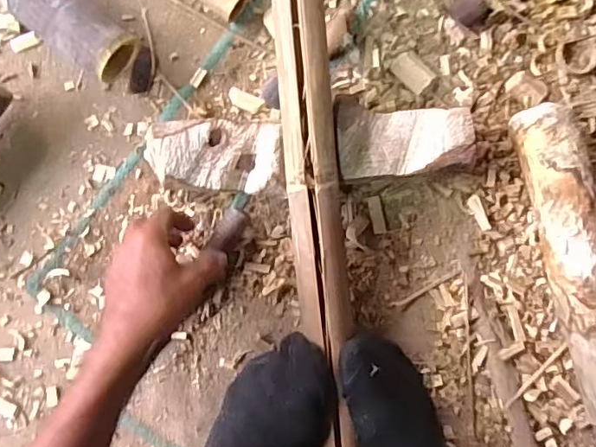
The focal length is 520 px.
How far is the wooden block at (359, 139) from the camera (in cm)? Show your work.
Edges: (148, 164), (475, 137)
True size ≈ 34.9 cm
Size in pixels = √((475 - 148)² + (164 - 137)²) = 328 px
Distance from the camera = focal length · true size / size in pixels = 520 · 34.9 / 328 = 55.3 cm
